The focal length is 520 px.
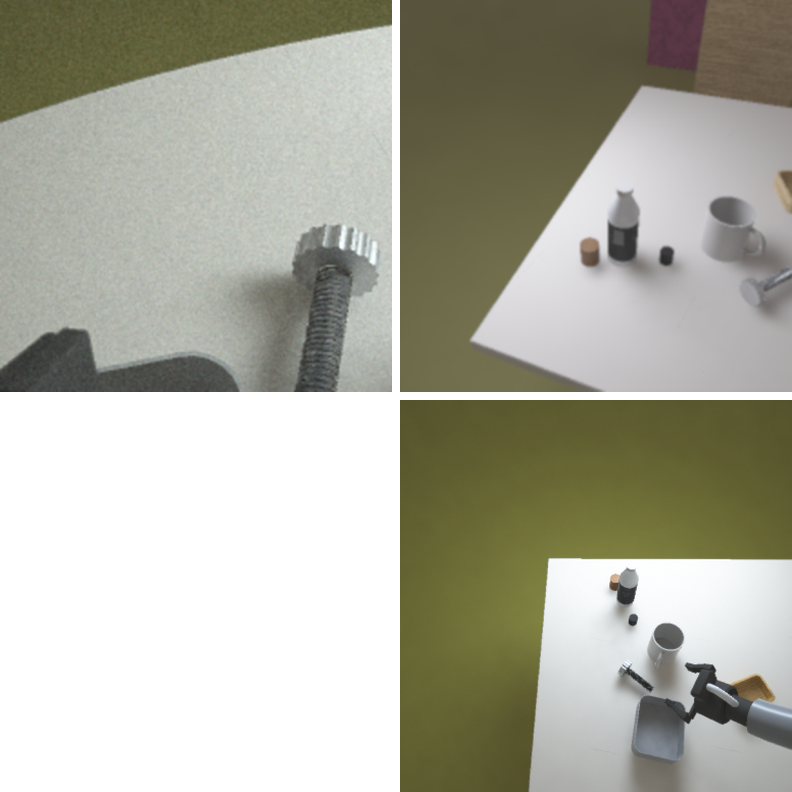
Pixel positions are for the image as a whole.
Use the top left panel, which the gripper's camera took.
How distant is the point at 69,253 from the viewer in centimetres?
31.4

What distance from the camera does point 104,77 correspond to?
1.594m

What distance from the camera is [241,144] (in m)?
0.373

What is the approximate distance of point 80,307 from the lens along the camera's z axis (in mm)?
287

